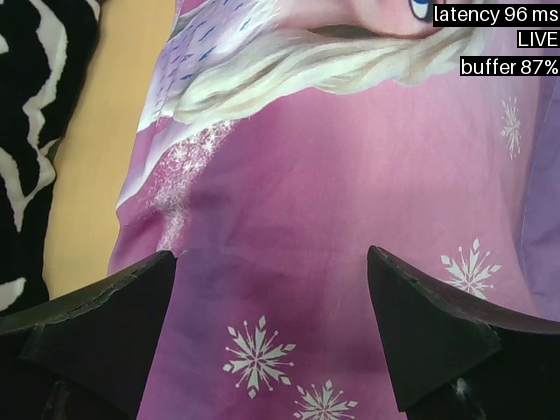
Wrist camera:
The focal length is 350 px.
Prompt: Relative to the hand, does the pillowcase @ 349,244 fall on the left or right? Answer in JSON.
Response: {"value": "right"}

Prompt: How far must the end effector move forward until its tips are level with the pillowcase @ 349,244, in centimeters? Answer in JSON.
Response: {"value_cm": 1.4}

